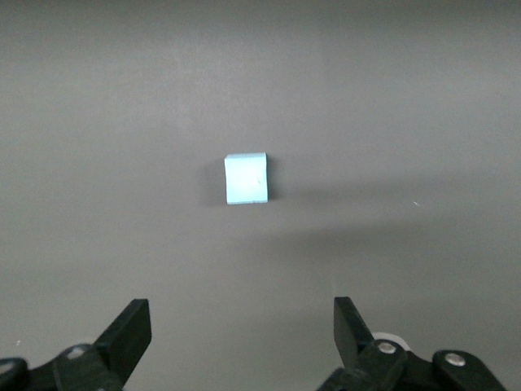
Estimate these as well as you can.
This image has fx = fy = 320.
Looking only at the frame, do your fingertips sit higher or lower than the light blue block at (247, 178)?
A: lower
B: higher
A
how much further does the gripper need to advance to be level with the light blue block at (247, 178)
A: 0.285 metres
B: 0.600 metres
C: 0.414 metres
A
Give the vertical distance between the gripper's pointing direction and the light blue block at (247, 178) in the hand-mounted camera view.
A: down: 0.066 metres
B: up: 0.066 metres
B
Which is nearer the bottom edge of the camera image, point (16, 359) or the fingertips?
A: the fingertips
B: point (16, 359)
B
